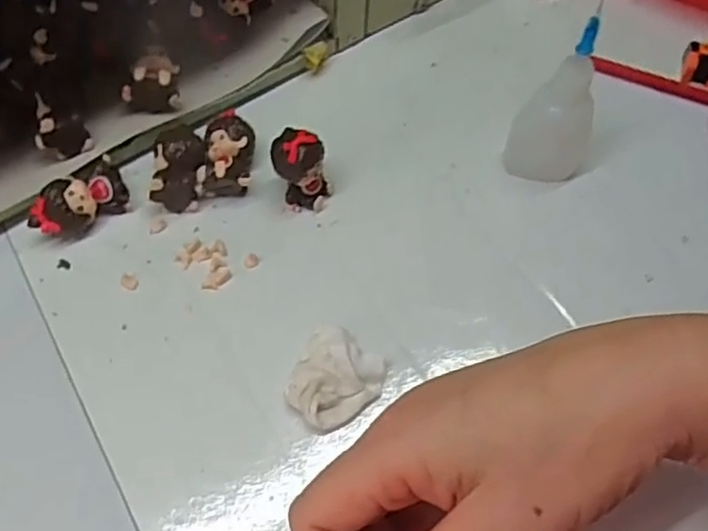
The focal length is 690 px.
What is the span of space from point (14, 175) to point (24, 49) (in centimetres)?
6.2

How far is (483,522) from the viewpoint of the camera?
20.0 centimetres

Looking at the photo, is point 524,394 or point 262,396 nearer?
point 524,394

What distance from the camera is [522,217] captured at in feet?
1.091

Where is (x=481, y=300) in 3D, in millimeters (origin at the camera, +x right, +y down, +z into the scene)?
(57, 16, 311)

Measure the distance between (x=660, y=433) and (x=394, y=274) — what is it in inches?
5.67

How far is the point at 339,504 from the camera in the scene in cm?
21.3

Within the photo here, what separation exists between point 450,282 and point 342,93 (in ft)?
0.403

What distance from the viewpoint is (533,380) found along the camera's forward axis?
202 millimetres

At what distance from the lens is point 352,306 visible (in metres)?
0.310

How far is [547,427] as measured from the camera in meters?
0.196

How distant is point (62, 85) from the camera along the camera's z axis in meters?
0.334

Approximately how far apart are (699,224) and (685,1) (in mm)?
149

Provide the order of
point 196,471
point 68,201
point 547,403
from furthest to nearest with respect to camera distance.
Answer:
point 68,201 > point 196,471 > point 547,403

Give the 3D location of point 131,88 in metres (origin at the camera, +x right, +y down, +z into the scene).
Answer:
(-0.105, -0.084, 0.324)

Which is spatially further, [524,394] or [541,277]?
[541,277]

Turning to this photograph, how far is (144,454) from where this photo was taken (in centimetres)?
28.0

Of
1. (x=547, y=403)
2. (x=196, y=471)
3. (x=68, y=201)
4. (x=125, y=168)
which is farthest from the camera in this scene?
(x=125, y=168)

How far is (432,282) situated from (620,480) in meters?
0.135

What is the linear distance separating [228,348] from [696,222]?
0.224 meters

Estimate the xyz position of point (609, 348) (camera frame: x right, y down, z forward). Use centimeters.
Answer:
(7.4, 2.4, 20.4)

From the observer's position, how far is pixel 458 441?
20.1 centimetres

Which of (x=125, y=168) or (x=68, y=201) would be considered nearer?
(x=68, y=201)
